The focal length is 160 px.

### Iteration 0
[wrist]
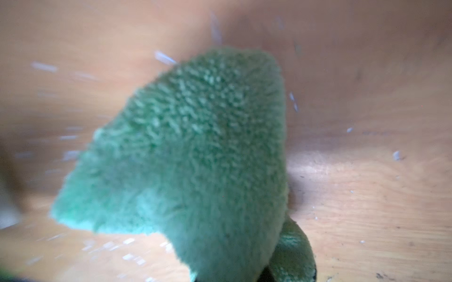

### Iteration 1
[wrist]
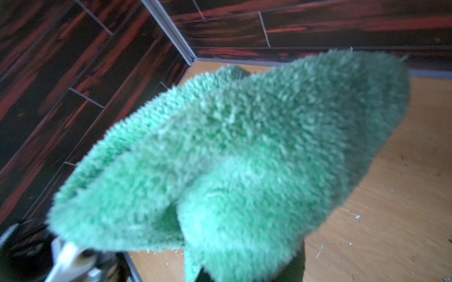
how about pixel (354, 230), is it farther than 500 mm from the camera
Nope.

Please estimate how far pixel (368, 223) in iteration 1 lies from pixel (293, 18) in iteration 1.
About 446 mm.

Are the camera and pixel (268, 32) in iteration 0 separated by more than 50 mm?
Yep.

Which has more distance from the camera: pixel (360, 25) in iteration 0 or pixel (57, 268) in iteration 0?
pixel (57, 268) in iteration 0

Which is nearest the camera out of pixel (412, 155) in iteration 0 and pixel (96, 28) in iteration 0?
Pixel (412, 155) in iteration 0 is closer.

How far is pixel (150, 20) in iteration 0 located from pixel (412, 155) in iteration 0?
Best guess: 206 mm.

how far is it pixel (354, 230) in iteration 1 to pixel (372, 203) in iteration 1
I'd say 57 mm.

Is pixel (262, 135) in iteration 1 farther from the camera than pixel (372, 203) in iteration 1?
Nope.

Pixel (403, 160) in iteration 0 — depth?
110 mm or so.

